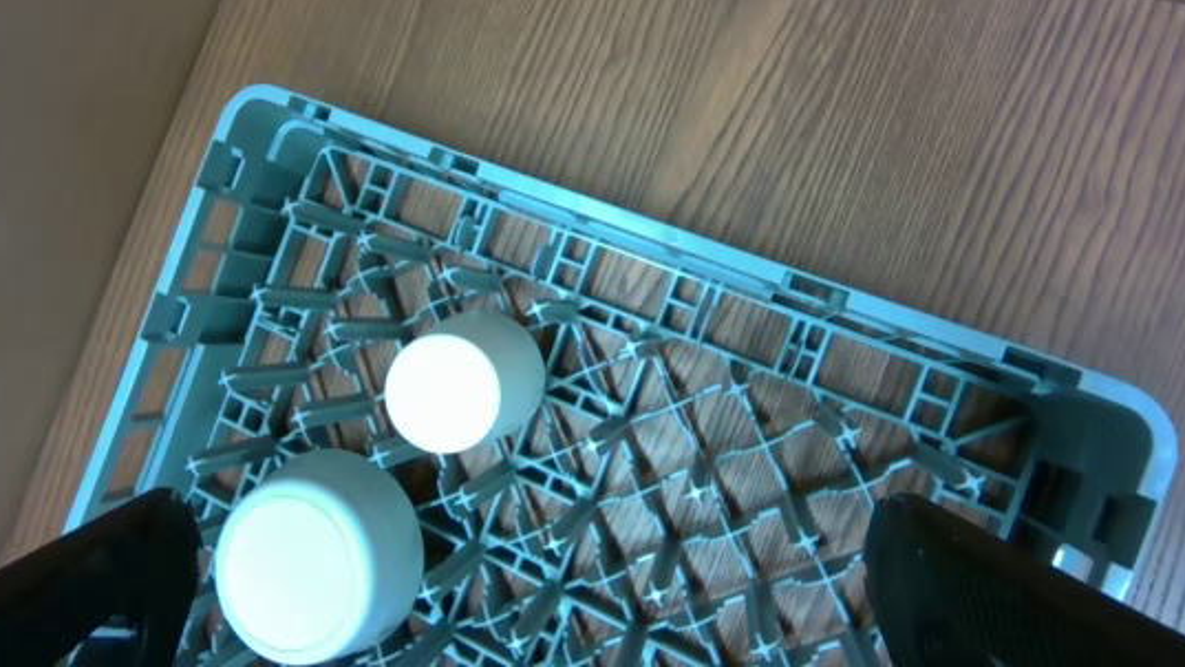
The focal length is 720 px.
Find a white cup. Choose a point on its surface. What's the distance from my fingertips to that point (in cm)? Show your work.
Where the fingertips would meet: pixel (528, 529), depth ≈ 9.5 cm
White cup: pixel (318, 557), depth ≈ 37.9 cm
Ahead = object depth - fingertip depth = 37.9 - 9.5 = 28.4 cm
Right of the fingertips ≈ -11.2 cm
Down from the fingertips ≈ 12.0 cm
Total distance = sqrt(ahead^2 + right^2 + down^2) = sqrt(28.4^2 + (-11.2)^2 + 12.0^2) = 32.8 cm
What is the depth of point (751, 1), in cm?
44.7
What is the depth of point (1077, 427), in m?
0.345
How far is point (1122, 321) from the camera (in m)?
0.377
